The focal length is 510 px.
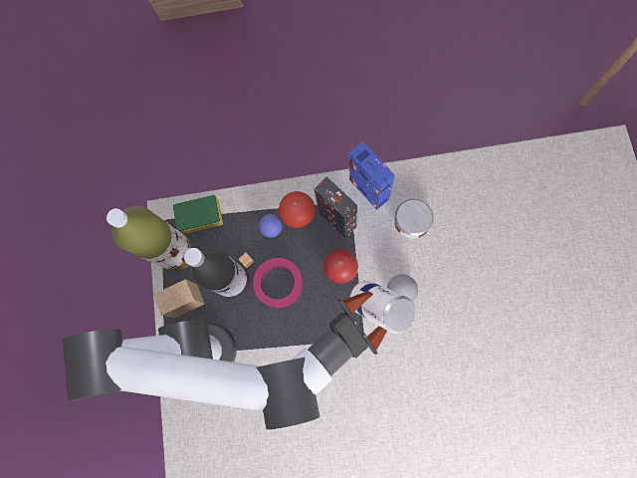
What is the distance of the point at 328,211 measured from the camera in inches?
41.78

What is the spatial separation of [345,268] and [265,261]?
0.198 metres

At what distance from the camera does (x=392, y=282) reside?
1074mm

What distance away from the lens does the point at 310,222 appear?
1172mm

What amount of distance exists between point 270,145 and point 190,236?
927 mm

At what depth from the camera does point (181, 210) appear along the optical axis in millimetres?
1164

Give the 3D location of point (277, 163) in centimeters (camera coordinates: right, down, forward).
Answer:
(-16.3, -29.7, 201.0)

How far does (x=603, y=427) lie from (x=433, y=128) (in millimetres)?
1271

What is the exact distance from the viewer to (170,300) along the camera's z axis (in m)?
1.070

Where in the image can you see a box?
(178,299)

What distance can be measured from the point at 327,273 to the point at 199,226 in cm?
31.6

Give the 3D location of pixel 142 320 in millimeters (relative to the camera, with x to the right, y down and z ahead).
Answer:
(-659, 304, 1905)

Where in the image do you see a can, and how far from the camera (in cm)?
(413, 218), 112.2 cm

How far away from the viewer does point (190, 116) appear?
208.3 centimetres

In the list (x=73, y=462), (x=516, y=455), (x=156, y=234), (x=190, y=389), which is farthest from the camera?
(x=73, y=462)

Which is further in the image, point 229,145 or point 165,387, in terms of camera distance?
point 229,145

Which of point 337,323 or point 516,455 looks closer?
point 337,323

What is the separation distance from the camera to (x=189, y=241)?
115.2 centimetres

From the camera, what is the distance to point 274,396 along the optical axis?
2.676ft

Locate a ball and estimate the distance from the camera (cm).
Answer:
[404,286], 105.8 cm
